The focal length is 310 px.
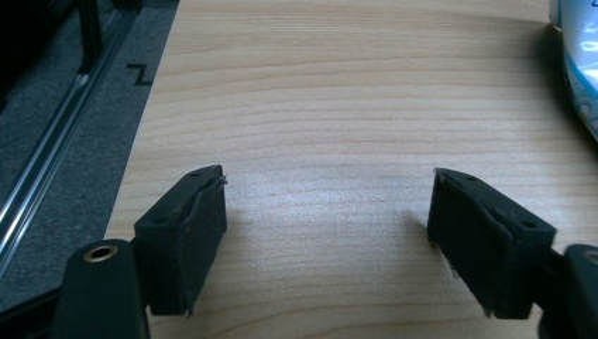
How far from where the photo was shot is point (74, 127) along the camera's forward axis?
0.927m

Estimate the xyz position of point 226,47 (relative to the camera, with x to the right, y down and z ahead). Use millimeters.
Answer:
(-36, -60, 150)

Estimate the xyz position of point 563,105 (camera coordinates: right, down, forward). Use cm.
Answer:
(11.6, -2.8, 13.4)

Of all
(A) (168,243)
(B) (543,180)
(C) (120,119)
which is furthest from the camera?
(C) (120,119)

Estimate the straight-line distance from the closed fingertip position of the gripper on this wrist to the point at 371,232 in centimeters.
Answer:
2.2

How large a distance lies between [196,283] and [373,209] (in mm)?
64

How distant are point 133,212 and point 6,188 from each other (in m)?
1.025

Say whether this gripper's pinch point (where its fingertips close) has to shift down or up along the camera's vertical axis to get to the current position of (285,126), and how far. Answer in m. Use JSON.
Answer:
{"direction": "up", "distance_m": 0.025}

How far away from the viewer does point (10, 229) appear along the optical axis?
76.7 centimetres

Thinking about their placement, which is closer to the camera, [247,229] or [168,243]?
[168,243]

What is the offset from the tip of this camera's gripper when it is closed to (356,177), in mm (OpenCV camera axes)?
(12, -5, 2)

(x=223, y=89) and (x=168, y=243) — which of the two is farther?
(x=223, y=89)

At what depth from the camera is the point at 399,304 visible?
94mm

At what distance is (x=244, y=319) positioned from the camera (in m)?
0.092

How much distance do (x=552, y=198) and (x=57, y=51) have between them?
1.425m

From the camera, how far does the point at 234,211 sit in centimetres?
10.9

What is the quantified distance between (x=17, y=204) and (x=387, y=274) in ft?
3.428

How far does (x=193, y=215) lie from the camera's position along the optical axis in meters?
0.071

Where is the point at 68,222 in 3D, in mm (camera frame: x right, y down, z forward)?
(-597, 136, 785)

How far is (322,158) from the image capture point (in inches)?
4.70

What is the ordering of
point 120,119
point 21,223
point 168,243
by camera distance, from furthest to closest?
point 120,119, point 21,223, point 168,243

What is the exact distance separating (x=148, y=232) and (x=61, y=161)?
1.041 m

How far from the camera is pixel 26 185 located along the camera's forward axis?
82.8 centimetres

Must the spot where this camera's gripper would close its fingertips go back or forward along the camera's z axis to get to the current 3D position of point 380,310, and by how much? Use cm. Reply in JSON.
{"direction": "back", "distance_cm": 2.0}

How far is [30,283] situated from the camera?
71.3 centimetres

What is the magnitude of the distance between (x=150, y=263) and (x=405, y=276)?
75 mm

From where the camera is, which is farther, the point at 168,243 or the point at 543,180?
the point at 543,180
